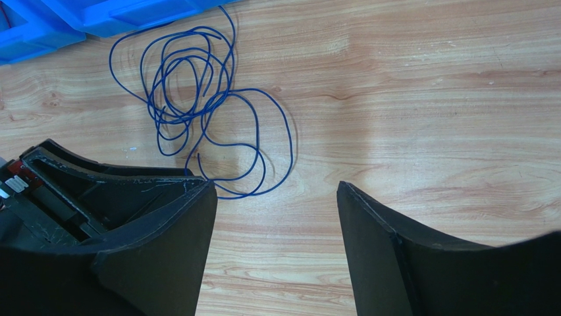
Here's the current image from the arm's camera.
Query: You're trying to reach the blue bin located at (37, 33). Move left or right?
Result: Hmm, left.
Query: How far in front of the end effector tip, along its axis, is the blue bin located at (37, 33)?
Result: The blue bin located at (37, 33): 17.1 centimetres.
